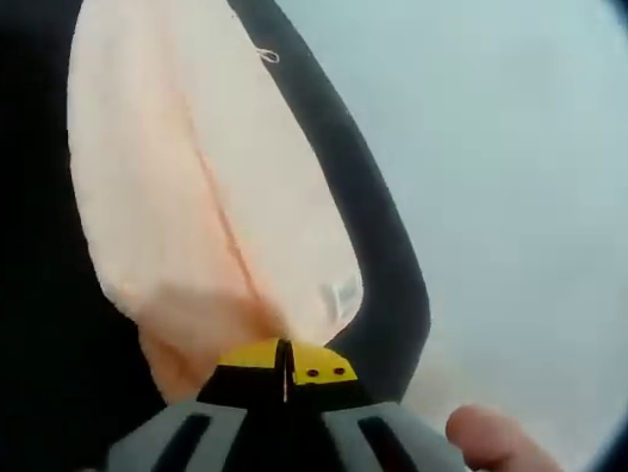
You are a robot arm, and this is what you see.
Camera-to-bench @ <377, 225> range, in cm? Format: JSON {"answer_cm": 37.0}
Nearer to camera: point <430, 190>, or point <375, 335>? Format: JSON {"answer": "point <375, 335>"}
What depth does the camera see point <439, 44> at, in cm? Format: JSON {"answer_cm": 37.0}
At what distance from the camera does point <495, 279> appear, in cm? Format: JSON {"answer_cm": 40.6}
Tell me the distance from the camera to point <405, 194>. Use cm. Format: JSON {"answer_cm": 49.5}
